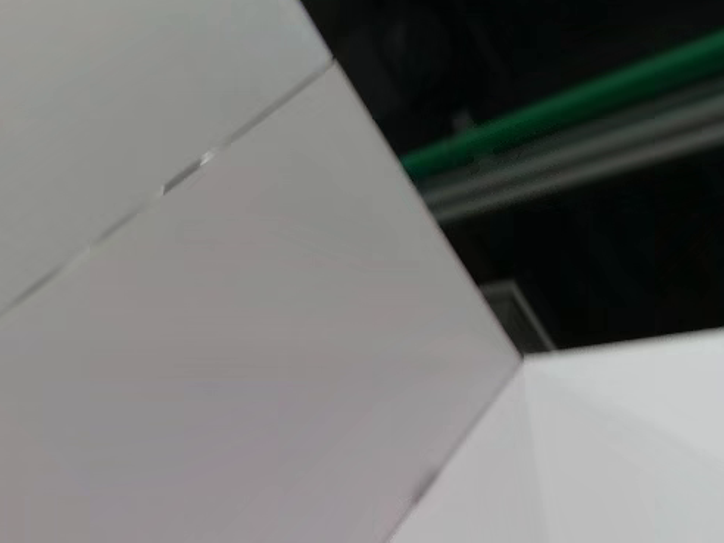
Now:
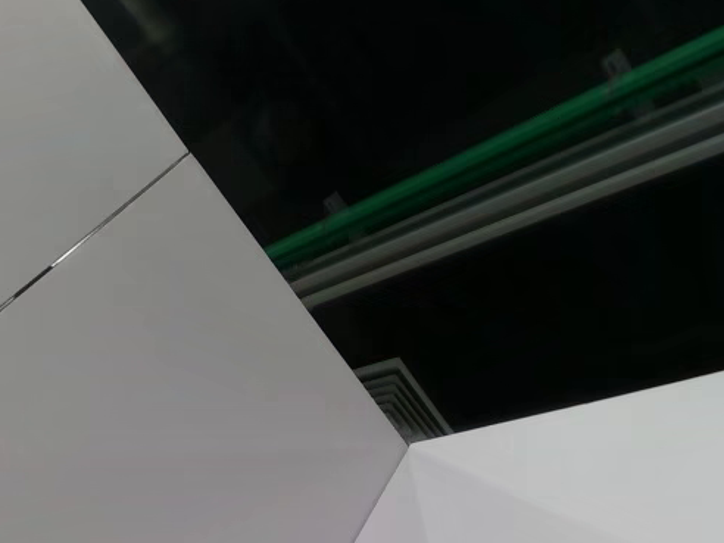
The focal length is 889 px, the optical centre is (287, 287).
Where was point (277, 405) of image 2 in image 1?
[399, 311]
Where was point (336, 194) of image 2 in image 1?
[465, 112]
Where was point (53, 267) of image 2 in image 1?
[202, 165]
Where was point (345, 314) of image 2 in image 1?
[464, 234]
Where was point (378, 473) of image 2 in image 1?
[492, 385]
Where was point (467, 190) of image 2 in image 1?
[606, 114]
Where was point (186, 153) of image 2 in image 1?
[332, 61]
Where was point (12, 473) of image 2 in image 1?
[159, 348]
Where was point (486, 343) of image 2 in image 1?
[610, 274]
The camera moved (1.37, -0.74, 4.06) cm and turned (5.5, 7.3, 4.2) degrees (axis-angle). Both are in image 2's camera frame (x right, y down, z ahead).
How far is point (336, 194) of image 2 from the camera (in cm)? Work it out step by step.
In image 1: (465, 112)
Lens distortion: small
With the camera's turn undone = (465, 112) rotated by (-5.5, -7.3, -4.2) degrees = (338, 193)
Shift in x = 338 - 336 = 2 px, too small to triangulate
Estimated depth: about 300.8 cm
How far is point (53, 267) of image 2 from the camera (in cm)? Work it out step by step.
In image 1: (202, 165)
Lens distortion: small
With the camera's turn undone = (202, 165) rotated by (-5.5, -7.3, -4.2) degrees = (81, 260)
Shift in x = 81 - 53 = 28 px
Pixels from centre = 81 - 287 = -206 px
Depth = (focal length * move right - pixels from centre * move ahead) / shift = (889 * 1.37 - (-206) * 4.06) / 28 = (1217.93 - (-836.36)) / 28 = 2054.29 / 28 = 73.4 cm
